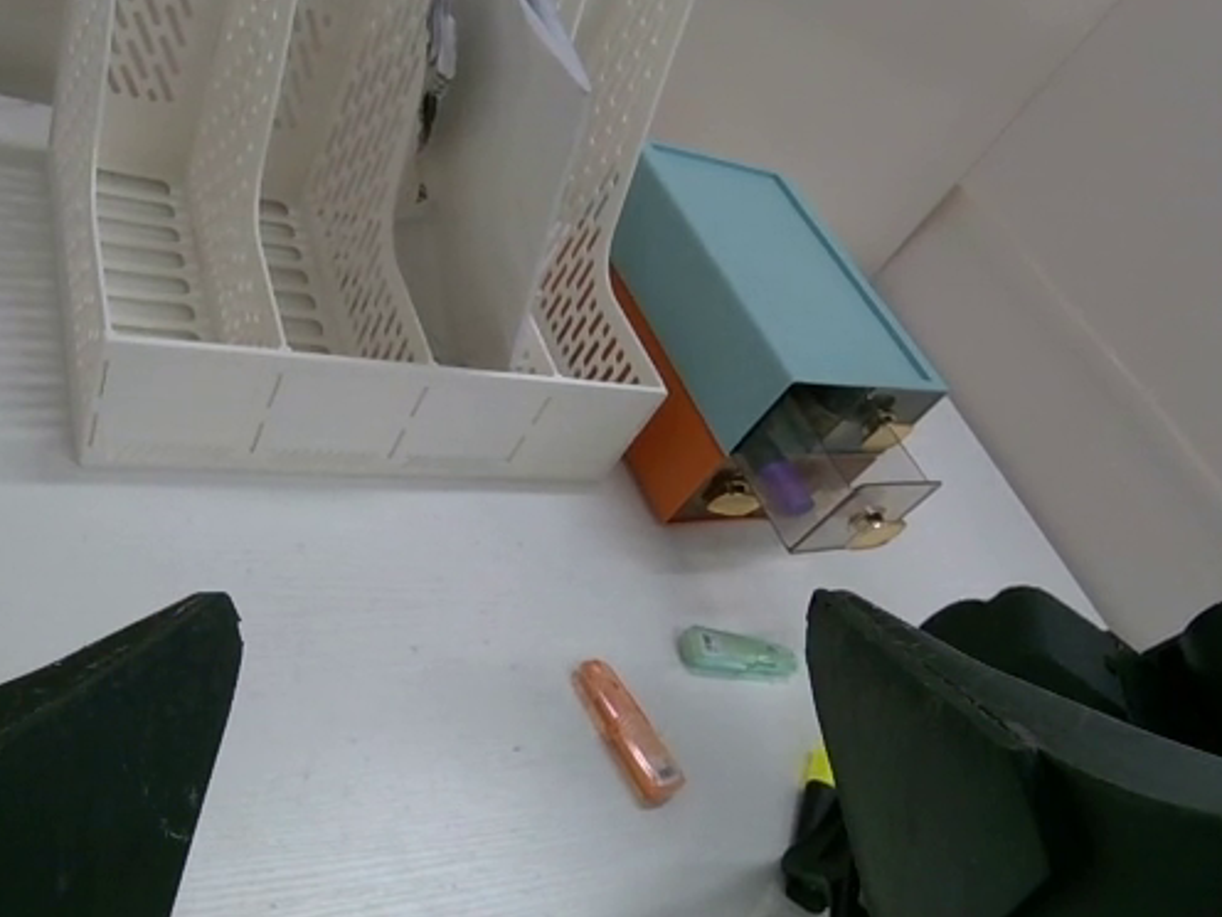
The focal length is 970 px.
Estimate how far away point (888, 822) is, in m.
0.12
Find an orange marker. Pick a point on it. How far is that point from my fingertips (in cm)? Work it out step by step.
Where the fingertips would meet: pixel (516, 612), depth: about 14.9 cm
Orange marker: pixel (622, 721), depth: about 52.2 cm
Ahead = object depth - fingertip depth = 52.2 - 14.9 = 37.3 cm
Right of the fingertips: about 4.3 cm
Down from the fingertips: about 9.9 cm
Total distance = sqrt(ahead^2 + right^2 + down^2) = sqrt(37.3^2 + 4.3^2 + 9.9^2) = 38.8 cm
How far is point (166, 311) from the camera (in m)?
0.56
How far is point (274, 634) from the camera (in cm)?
46.9
